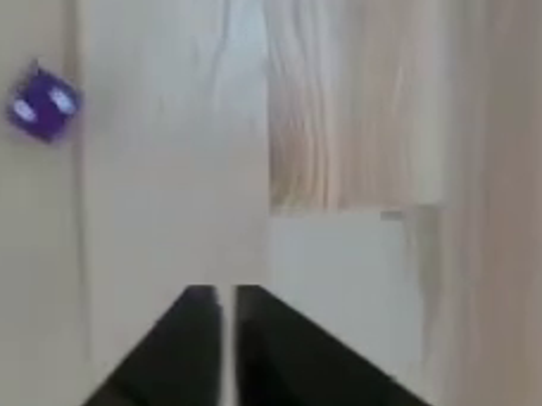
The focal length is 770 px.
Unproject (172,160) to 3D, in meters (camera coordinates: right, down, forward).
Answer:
(-0.023, -0.010, 0.177)

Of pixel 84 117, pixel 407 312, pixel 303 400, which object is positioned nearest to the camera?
pixel 303 400

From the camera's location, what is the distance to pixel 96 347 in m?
0.178

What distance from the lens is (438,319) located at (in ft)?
0.659

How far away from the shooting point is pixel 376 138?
0.191 metres

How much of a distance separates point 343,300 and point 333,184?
29mm

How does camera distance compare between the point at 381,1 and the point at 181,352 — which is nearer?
the point at 181,352

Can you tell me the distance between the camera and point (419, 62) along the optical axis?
191mm

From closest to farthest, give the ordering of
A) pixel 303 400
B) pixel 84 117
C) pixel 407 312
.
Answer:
1. pixel 303 400
2. pixel 84 117
3. pixel 407 312

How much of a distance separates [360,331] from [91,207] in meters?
0.072

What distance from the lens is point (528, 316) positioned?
0.207 metres

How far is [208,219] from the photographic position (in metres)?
0.181

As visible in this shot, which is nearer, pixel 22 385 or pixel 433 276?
pixel 22 385

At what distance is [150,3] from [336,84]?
1.87 inches

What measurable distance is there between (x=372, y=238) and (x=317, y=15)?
5.5cm

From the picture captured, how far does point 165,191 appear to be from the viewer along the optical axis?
178 mm

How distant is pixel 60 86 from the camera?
0.514ft

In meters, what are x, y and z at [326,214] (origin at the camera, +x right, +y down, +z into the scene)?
(0.013, 0.003, 0.189)

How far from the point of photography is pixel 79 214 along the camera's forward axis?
0.173 meters

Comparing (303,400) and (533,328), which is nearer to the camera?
(303,400)

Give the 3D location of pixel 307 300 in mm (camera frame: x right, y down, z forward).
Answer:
(8, 23, 191)

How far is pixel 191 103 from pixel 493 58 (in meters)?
0.075
